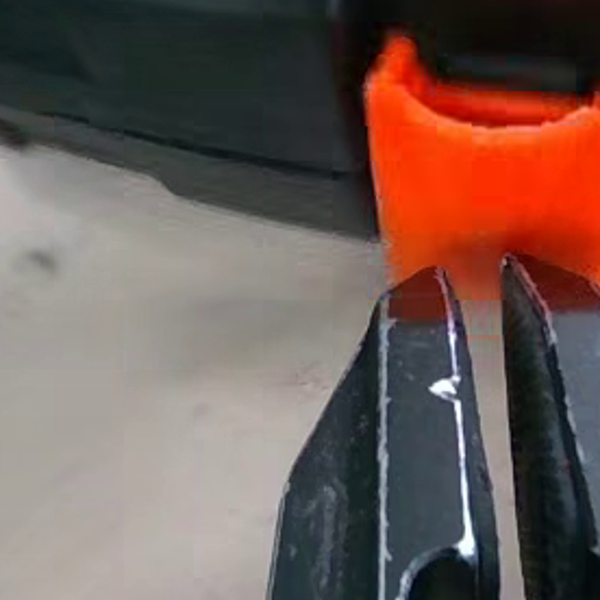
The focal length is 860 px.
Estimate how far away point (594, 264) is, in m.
0.097
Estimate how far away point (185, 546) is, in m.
0.117
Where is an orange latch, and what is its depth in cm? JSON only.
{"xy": [485, 172], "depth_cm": 8.8}
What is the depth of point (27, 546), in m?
0.122
